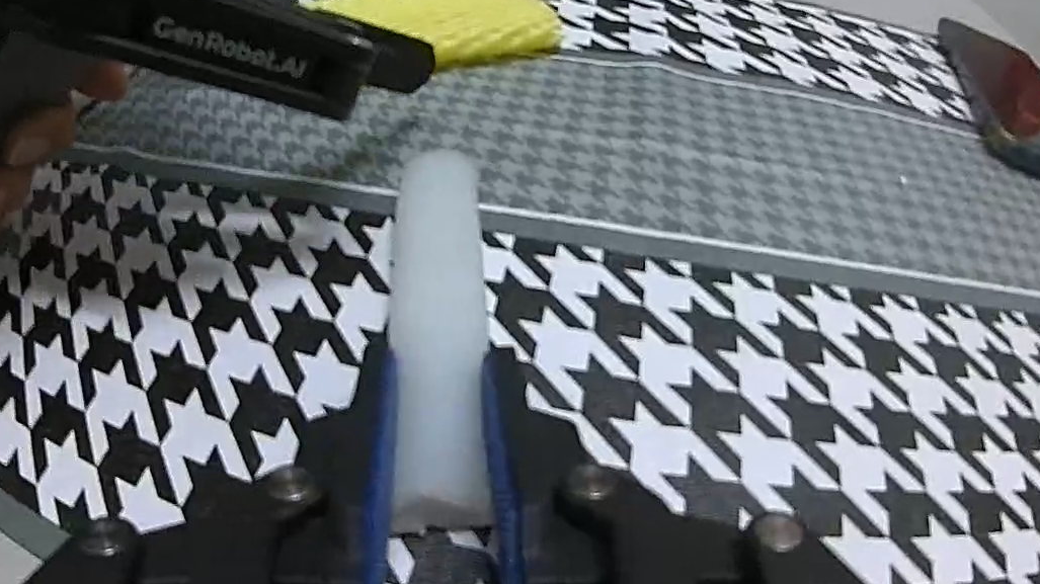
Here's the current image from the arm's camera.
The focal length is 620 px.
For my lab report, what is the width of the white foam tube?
0.8 inches.

